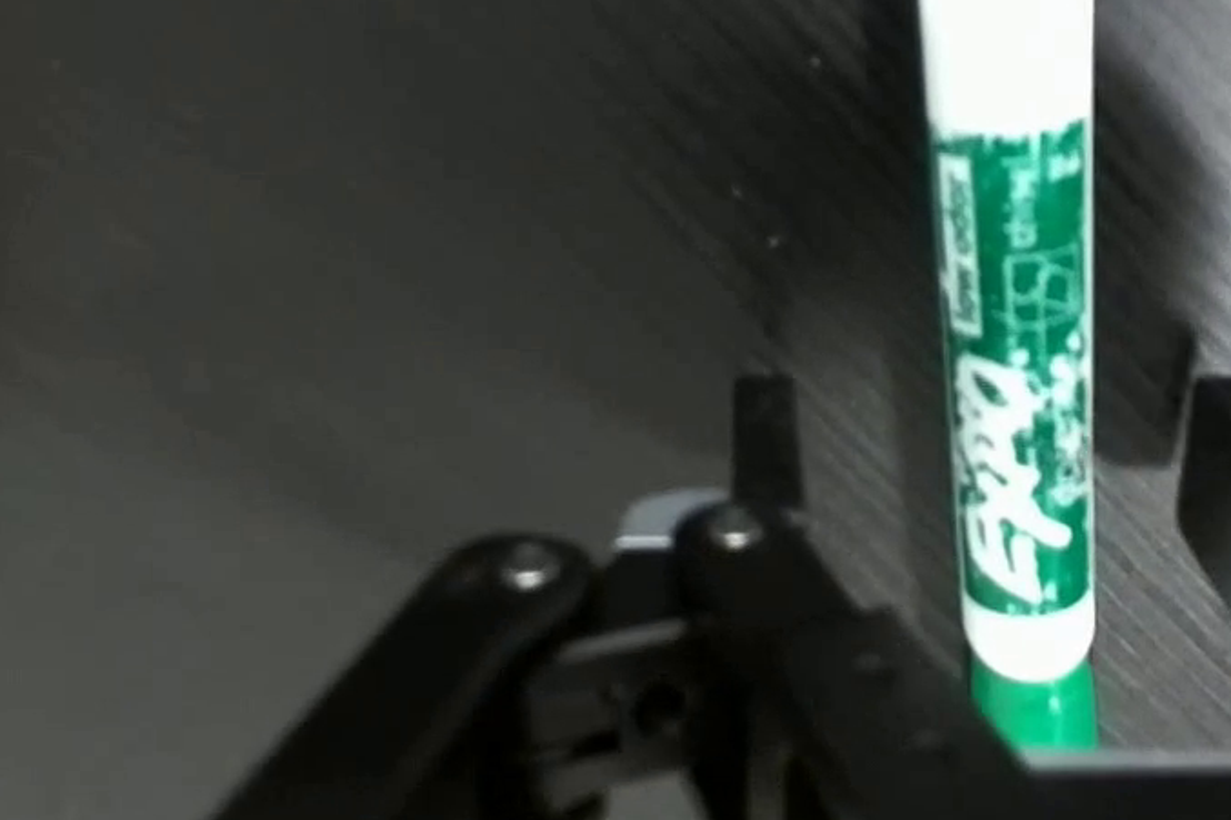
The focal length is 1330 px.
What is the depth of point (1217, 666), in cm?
19.1
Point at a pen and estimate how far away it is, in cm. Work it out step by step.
Pixel: (1020, 344)
Endpoints: (944, 342), (1091, 341)
Size in the image = √((1091 − 944)² + (342 − 341)²) = 147 px
True size ≈ 1.6 cm
Distance = focal length × true size / size in the image = 1330 × 1.6 / 147 = 14.5 cm
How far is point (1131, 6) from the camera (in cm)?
15.2
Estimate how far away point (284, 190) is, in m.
0.164
